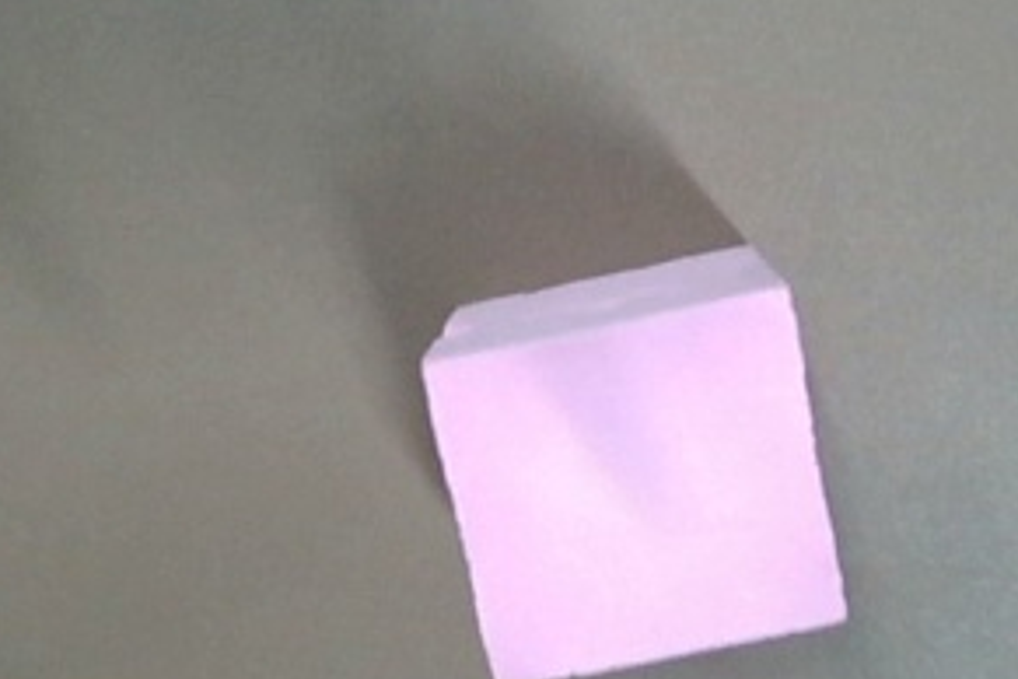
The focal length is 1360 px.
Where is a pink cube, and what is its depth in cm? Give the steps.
Location: (634, 477)
Edge pixels: (452, 503), (812, 431)
Size in the image = √((812 − 452)² + (503 − 431)²) = 367 px
True size ≈ 6.1 cm
Depth = focal length × true size / size in the image = 1360 × 6.1 / 367 = 22.6 cm
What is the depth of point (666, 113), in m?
0.272
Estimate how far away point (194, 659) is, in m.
0.299
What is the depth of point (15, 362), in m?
0.287
